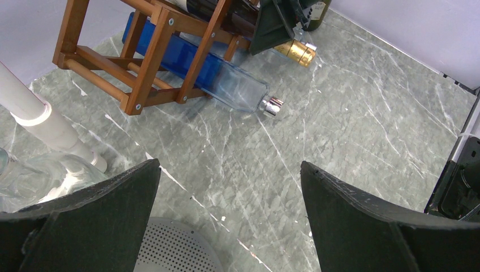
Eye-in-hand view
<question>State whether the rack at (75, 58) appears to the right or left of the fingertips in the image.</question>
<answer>Left</answer>
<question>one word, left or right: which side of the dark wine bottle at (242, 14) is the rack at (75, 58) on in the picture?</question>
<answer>Left</answer>
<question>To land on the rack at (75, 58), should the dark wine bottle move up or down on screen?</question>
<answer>Down</answer>
